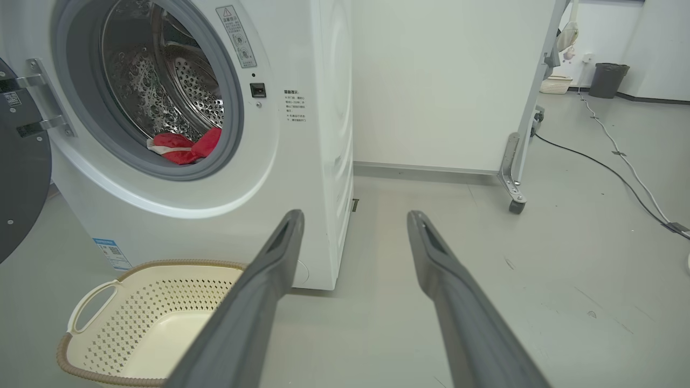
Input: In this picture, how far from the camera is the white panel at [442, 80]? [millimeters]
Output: Roughly 827 mm from the viewpoint.
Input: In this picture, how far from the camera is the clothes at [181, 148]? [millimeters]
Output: Roughly 522 mm from the viewpoint.
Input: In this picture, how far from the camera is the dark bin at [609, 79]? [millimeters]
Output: Roughly 2250 mm from the viewpoint.
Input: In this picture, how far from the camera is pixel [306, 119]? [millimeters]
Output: Roughly 377 mm from the viewpoint.
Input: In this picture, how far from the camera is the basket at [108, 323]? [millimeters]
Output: Roughly 445 mm from the viewpoint.
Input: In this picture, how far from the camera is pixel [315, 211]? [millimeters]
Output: Roughly 465 mm from the viewpoint.
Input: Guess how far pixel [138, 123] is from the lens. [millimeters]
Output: Somewhere near 541 mm.
